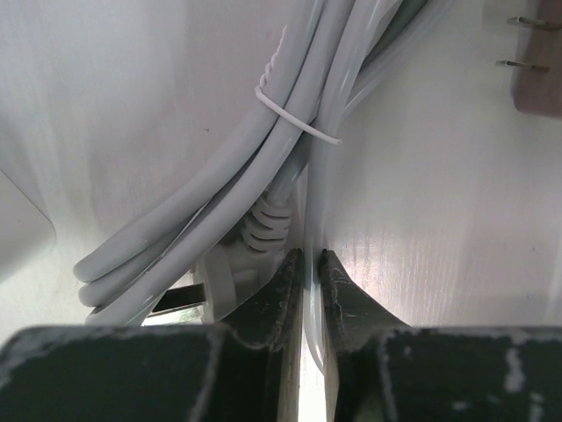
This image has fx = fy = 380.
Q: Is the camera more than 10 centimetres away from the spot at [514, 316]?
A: yes
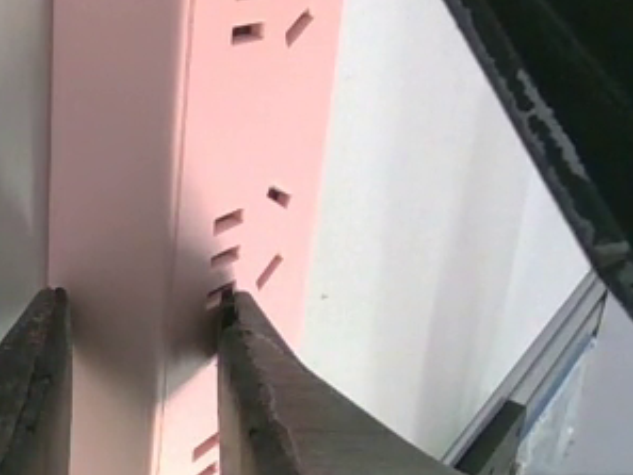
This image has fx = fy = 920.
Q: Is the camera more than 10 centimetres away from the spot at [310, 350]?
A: yes
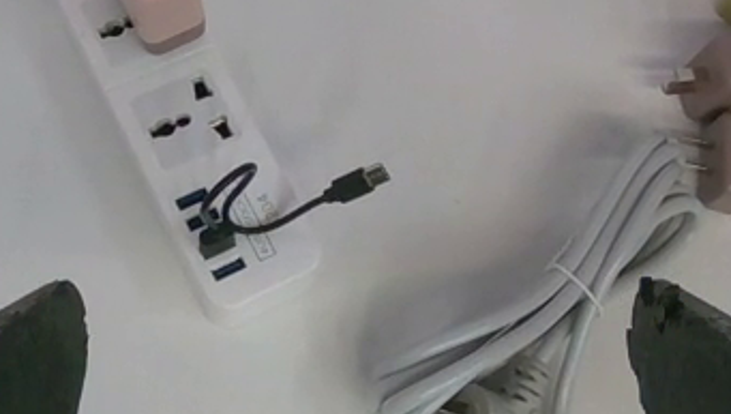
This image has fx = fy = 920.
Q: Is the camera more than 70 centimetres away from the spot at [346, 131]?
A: no
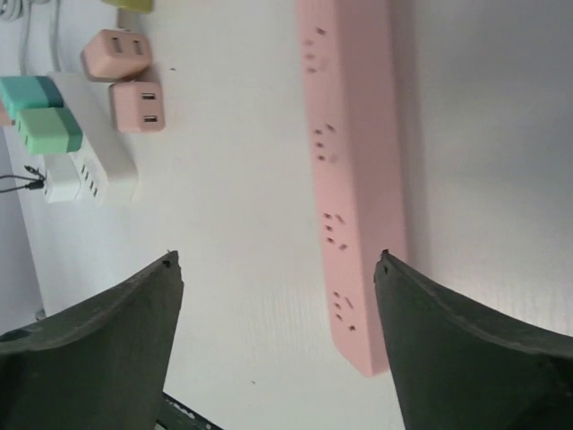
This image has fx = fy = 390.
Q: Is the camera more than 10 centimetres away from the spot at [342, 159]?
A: yes
